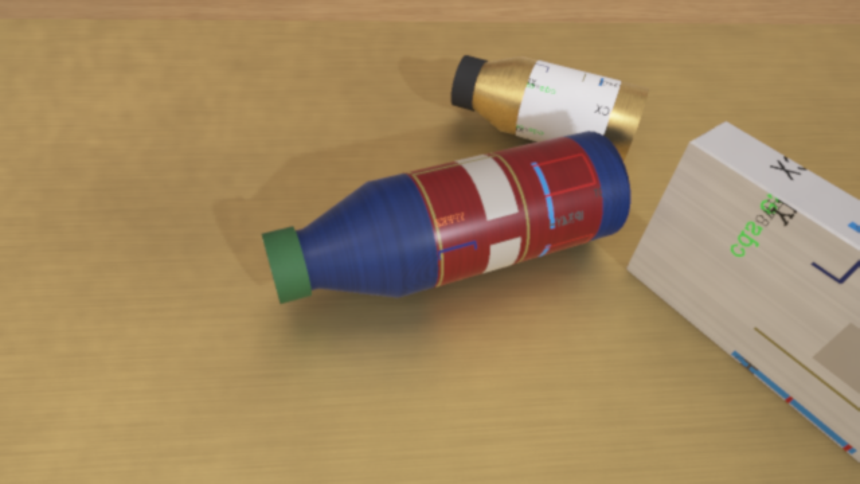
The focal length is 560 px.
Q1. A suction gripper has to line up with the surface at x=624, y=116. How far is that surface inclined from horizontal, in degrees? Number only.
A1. 45

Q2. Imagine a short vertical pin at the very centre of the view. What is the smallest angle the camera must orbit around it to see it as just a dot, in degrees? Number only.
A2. 41

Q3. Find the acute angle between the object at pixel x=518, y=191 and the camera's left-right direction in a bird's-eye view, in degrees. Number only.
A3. 22

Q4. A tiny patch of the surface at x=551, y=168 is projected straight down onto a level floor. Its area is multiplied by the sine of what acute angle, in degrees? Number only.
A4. 76

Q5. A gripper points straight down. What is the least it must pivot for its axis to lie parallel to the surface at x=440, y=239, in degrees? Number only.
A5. 37

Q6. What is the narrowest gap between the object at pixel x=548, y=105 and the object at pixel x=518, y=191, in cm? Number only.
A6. 2.0

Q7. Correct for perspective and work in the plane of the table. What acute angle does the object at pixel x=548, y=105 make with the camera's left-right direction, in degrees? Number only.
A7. 22

